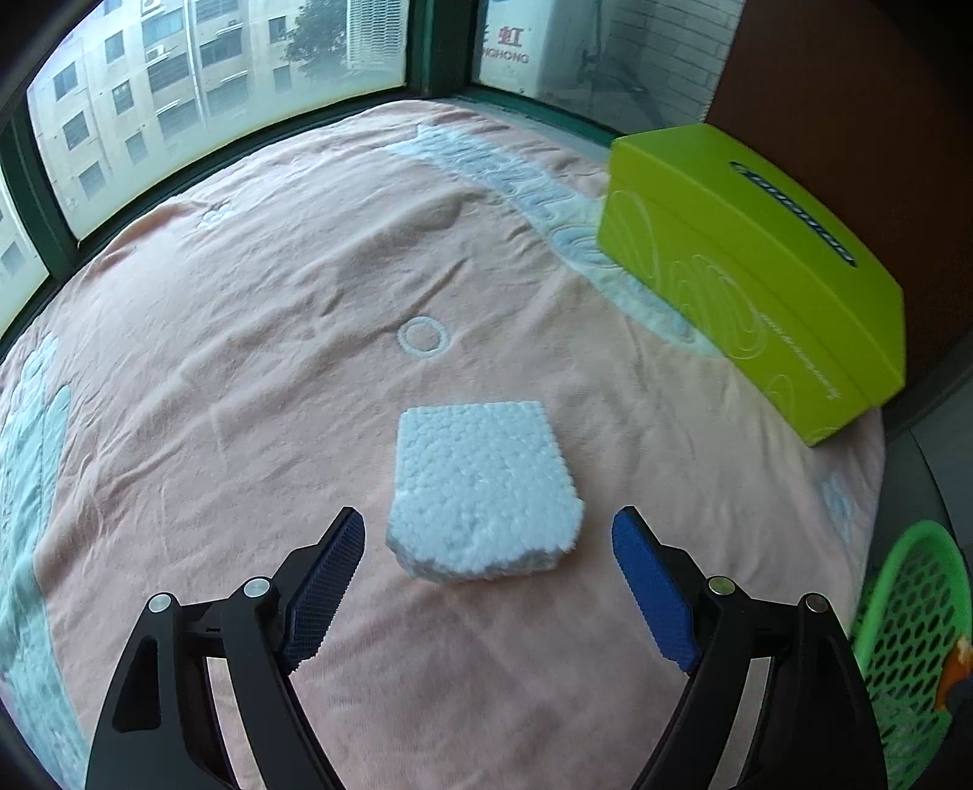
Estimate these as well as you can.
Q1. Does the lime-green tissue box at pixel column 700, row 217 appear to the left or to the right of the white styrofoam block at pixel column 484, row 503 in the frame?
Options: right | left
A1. right

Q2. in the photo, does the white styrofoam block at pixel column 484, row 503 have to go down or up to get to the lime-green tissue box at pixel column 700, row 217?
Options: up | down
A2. up

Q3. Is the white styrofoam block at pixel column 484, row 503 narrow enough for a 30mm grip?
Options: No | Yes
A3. No

